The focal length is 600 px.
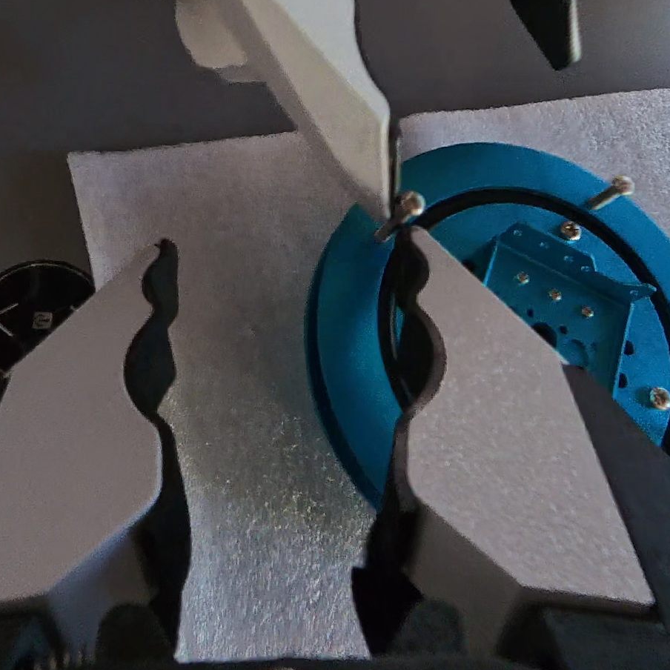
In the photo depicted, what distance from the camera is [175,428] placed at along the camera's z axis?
6.19 inches

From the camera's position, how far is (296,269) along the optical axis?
0.18 m

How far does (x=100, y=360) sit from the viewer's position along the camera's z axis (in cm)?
9.3

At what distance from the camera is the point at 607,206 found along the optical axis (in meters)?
0.18

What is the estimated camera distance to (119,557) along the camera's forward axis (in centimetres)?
6.8

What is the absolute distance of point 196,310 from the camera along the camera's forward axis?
167 millimetres
